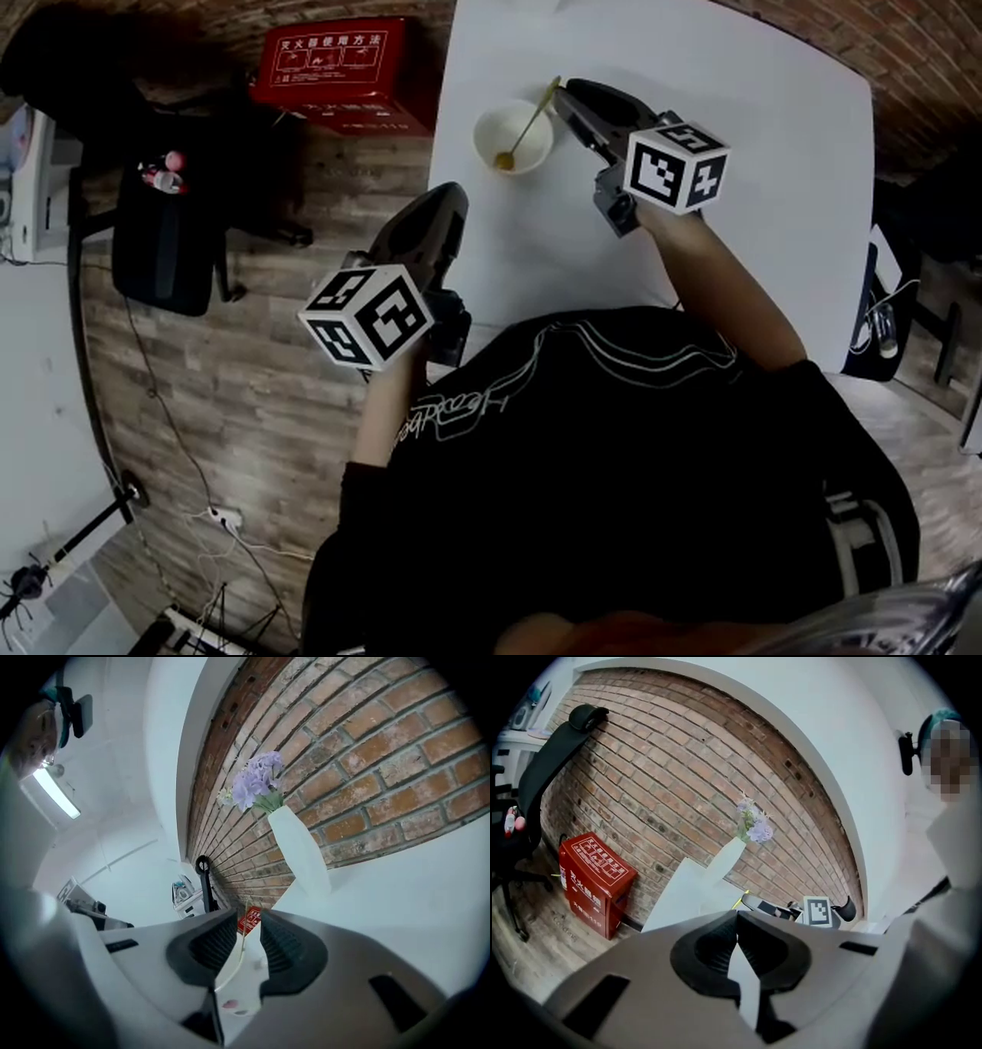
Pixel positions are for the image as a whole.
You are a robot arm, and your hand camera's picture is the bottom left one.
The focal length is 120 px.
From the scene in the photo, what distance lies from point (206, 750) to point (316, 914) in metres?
0.752

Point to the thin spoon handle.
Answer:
(243,944)

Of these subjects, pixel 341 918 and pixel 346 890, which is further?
pixel 346 890

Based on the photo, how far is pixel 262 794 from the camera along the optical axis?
0.187 meters

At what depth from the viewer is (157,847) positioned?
2.103 meters

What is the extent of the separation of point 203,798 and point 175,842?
112.1 centimetres

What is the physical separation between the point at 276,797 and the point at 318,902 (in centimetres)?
23.6

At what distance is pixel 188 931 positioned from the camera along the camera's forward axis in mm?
61

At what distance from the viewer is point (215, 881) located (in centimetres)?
135.8

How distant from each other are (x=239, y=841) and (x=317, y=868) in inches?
16.72

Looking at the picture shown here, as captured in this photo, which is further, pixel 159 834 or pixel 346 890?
pixel 159 834

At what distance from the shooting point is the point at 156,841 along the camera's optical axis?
6.957ft

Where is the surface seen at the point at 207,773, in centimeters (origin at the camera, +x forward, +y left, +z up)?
(51.8, 20.4, 42.1)

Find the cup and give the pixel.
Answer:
(239, 994)

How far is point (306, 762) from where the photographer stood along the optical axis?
22.3cm

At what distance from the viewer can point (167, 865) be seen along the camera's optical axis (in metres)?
2.123

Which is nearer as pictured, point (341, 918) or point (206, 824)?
point (341, 918)

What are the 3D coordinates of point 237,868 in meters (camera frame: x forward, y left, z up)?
(0.750, 0.059, -0.095)

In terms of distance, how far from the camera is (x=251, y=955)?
19.3 cm
